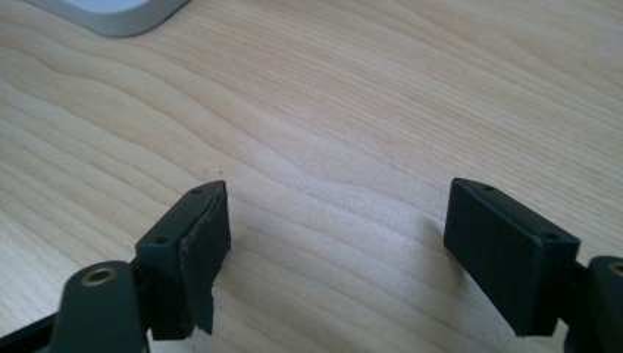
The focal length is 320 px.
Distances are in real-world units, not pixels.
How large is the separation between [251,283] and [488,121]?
0.11 m

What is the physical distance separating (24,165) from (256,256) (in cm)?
9.9

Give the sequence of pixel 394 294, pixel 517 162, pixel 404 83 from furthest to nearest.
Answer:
pixel 404 83
pixel 517 162
pixel 394 294

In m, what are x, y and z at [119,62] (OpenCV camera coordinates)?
(-0.090, -0.053, 0.149)

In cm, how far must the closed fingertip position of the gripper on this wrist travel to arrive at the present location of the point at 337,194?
0.2

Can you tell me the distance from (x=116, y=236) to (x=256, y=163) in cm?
5.3

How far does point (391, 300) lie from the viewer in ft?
0.32

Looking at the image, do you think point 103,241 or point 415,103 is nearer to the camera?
point 103,241

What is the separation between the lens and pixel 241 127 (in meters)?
0.13

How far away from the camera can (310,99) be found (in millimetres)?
136

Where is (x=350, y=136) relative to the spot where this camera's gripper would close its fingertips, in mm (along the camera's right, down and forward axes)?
(7, -22, 14)

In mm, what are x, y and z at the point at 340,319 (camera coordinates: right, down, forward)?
(9, 43, 94)

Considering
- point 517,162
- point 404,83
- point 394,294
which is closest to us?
point 394,294

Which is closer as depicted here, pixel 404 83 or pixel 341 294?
pixel 341 294

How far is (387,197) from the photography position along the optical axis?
0.11 meters

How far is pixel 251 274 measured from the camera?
10.1cm

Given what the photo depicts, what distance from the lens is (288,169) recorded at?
119mm

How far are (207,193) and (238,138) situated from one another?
49 mm

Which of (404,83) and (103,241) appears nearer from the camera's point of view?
(103,241)

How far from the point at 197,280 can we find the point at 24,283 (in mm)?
77

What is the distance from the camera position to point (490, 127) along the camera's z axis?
0.13 m

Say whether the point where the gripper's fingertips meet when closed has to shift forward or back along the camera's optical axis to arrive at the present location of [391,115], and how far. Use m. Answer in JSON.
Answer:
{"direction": "forward", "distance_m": 0.019}

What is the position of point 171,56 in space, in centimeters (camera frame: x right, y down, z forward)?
(-6.6, -5.6, 15.0)

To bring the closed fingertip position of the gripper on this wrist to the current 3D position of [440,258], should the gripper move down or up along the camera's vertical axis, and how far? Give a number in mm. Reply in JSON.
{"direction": "down", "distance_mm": 20}

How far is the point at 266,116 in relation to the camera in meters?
0.13

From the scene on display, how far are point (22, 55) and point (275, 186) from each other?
14.3cm

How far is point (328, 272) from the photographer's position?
0.332 feet
